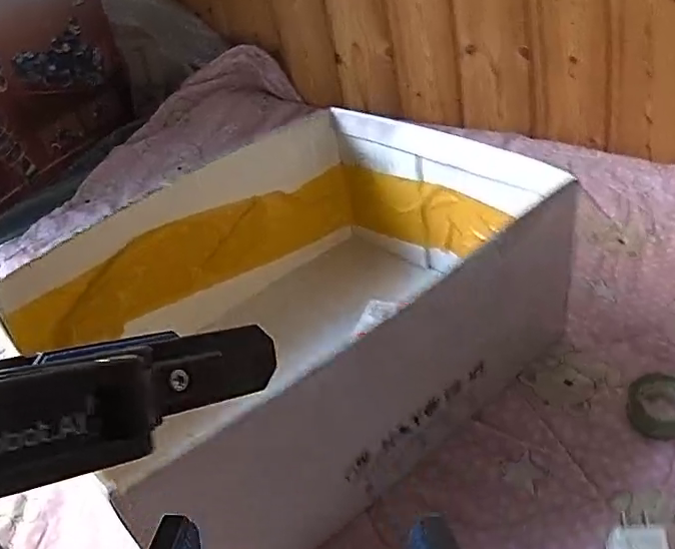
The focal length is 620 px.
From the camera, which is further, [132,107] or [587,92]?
[132,107]

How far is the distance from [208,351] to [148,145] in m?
0.704

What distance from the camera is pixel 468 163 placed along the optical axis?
0.403 metres

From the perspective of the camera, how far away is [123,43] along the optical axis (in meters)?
0.914

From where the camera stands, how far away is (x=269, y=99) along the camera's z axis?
2.826ft

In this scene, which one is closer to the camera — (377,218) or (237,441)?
(237,441)

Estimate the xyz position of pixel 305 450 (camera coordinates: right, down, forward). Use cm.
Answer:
(-1.3, 7.4, 25.4)

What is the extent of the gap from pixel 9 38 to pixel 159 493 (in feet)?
2.590

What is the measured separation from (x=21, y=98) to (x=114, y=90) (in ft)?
0.578

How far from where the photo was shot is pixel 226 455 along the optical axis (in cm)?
22.4

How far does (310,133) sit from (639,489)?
34.7 cm

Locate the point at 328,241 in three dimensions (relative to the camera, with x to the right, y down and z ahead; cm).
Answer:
(-0.7, -2.8, 53.5)

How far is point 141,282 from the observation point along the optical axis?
16.77 inches

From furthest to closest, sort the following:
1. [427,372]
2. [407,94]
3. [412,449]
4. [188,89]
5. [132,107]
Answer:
[132,107]
[188,89]
[407,94]
[412,449]
[427,372]

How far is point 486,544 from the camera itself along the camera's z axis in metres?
0.286

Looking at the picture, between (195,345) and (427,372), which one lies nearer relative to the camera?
(195,345)

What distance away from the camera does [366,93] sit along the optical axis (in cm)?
80.2

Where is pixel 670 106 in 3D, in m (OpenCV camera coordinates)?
(0.348, -0.188, 0.567)

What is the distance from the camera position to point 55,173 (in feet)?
2.798

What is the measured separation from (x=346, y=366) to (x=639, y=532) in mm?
167

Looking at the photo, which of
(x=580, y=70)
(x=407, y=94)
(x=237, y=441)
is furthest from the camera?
(x=407, y=94)

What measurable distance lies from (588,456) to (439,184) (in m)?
0.213

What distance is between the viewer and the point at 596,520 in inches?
11.22
